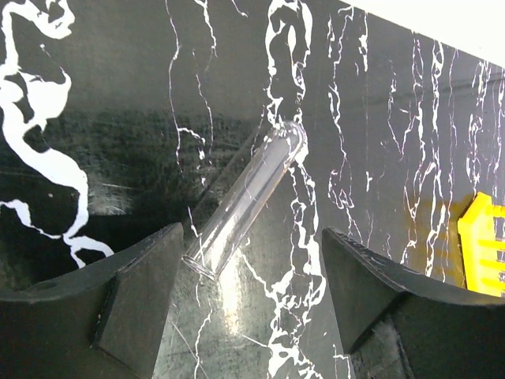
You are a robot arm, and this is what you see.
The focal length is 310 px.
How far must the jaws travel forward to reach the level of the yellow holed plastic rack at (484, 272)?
10.0 cm.
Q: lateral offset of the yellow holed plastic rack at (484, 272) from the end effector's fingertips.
30.7 cm to the right.
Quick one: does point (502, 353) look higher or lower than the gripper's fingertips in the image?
Lower.
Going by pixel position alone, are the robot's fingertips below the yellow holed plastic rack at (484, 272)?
No.
